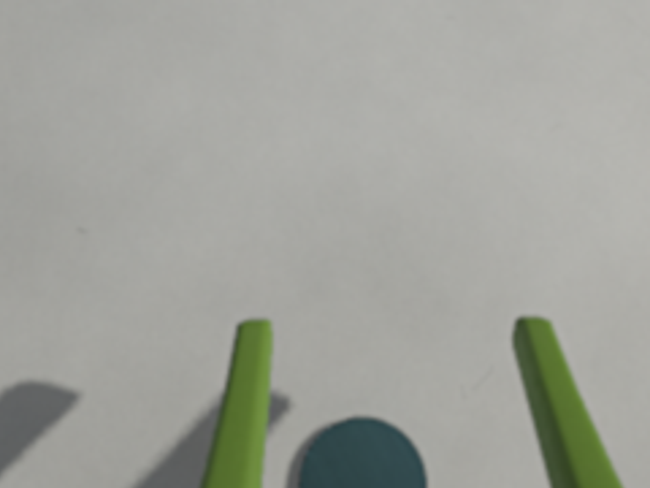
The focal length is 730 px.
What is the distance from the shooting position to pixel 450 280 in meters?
0.161

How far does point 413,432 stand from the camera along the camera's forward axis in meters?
0.155

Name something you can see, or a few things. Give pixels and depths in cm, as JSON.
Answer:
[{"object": "coin", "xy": [364, 486], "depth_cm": 15.1}]

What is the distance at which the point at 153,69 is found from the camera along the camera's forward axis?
0.164 meters

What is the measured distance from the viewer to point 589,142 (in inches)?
6.63

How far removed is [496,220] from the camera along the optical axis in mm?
164

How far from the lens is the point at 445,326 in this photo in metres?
0.159

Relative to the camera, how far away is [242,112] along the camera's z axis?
16.4 cm

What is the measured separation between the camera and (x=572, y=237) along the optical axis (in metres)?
0.164
